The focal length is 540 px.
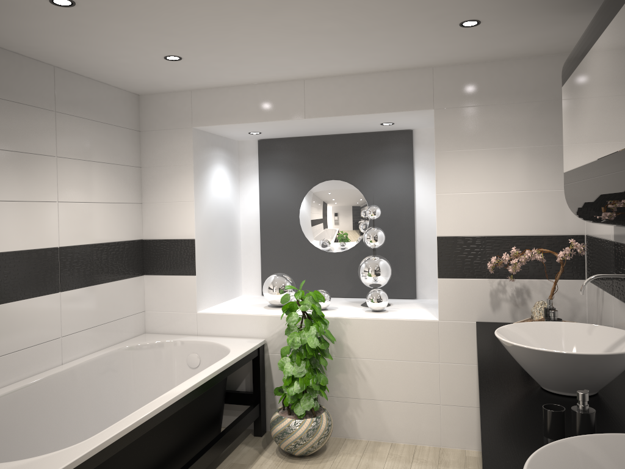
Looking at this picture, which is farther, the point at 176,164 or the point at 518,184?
the point at 176,164

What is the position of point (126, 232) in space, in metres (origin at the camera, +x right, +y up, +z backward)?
(-1.38, -0.12, -4.01)

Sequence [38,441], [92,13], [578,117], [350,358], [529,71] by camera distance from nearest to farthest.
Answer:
[578,117] < [92,13] < [38,441] < [529,71] < [350,358]

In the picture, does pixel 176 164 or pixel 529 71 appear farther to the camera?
pixel 176 164

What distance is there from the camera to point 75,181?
11.5ft

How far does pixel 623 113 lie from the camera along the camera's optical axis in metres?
1.51

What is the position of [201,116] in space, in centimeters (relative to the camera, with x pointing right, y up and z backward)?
(-83, 75, -406)

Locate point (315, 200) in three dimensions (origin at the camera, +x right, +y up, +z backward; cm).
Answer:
(3, 14, -463)

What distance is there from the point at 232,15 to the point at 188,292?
224 centimetres

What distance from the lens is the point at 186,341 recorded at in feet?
12.9

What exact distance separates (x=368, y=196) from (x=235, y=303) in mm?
1419

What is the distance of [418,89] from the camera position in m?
3.61

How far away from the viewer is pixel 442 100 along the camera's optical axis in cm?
356

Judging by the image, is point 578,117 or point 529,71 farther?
point 529,71

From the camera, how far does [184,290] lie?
412 centimetres

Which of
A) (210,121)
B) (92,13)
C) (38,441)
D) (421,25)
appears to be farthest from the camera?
(210,121)

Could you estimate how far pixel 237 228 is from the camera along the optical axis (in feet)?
15.8

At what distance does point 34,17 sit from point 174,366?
2.47m

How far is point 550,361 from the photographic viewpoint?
6.54 feet

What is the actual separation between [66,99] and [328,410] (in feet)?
8.93

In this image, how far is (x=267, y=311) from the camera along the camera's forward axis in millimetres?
4053

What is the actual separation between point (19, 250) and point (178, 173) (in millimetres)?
1339

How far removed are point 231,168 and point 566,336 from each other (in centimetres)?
312
